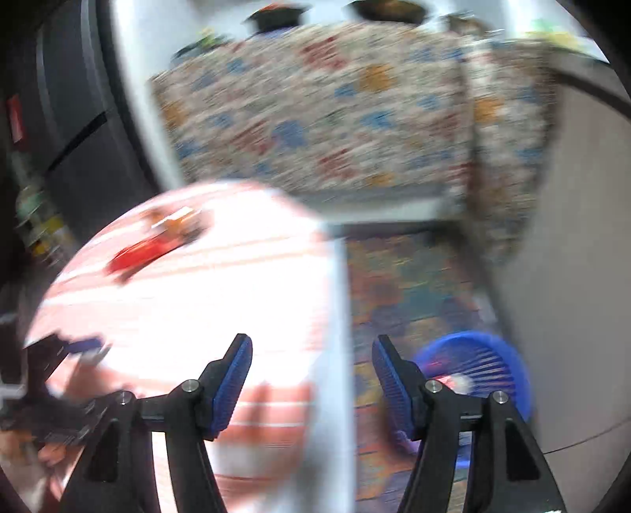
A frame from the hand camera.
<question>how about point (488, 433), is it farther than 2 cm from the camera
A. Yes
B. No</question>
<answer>A. Yes</answer>
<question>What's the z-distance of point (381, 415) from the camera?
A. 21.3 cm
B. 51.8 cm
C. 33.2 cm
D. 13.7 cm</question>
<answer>B. 51.8 cm</answer>
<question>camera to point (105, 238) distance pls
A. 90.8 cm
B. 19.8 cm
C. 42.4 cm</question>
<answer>C. 42.4 cm</answer>
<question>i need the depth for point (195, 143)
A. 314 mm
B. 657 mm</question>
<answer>B. 657 mm</answer>
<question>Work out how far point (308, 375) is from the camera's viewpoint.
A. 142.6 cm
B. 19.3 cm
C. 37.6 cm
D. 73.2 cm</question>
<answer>B. 19.3 cm</answer>
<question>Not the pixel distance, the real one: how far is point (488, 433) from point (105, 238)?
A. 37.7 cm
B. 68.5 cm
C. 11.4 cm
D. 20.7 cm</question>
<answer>B. 68.5 cm</answer>
